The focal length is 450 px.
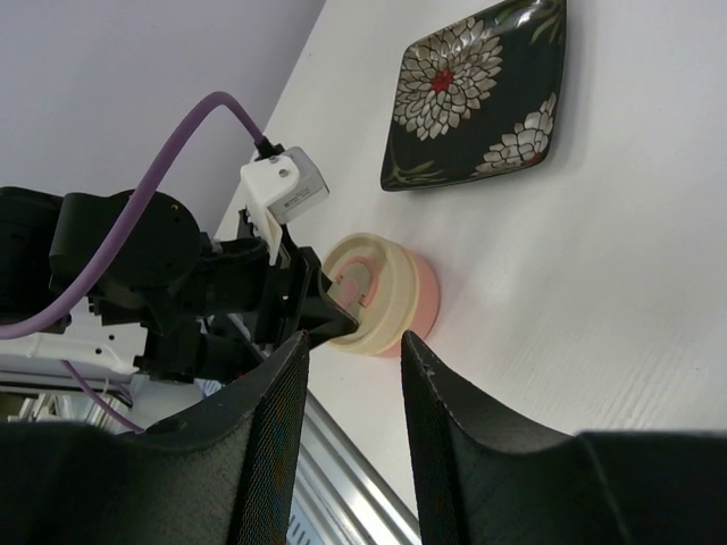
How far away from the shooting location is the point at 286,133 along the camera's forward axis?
72.0 cm

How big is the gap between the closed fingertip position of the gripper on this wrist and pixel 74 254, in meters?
0.163

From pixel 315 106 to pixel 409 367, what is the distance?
0.635 meters

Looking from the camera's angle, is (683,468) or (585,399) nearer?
(683,468)

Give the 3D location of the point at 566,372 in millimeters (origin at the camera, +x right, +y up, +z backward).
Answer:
(156, -74, -339)

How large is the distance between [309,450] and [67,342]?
0.946ft

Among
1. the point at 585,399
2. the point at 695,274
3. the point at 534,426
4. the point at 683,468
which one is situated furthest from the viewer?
the point at 585,399

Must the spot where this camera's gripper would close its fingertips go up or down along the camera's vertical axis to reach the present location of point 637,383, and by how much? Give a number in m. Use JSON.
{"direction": "down", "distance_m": 0.054}

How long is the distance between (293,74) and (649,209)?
2.016 ft

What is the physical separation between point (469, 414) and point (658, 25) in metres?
0.421

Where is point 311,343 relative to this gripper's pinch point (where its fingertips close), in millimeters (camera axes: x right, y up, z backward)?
(-40, -37, -231)

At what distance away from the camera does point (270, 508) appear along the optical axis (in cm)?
8.4

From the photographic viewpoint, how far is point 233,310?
332mm

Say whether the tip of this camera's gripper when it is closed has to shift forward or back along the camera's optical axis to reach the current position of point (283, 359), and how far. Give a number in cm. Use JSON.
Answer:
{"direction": "back", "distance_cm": 3.6}

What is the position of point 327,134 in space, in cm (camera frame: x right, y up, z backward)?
(-5.1, 20.4, -64.0)

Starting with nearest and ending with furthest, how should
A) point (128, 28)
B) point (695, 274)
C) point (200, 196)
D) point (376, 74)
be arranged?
point (695, 274) → point (376, 74) → point (128, 28) → point (200, 196)

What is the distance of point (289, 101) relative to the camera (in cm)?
73.9

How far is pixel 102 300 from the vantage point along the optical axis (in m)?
0.274

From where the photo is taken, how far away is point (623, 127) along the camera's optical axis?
0.357 metres

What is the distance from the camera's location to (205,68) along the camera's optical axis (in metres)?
0.741

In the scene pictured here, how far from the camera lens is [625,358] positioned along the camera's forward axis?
31.5cm

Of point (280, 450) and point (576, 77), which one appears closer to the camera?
point (280, 450)

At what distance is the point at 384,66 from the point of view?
1.929 ft

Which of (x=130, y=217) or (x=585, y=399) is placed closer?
(x=130, y=217)

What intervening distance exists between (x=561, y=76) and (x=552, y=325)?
0.693ft

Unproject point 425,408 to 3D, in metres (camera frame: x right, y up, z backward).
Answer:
(0.013, -0.027, -0.090)

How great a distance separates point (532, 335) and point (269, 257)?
220 millimetres
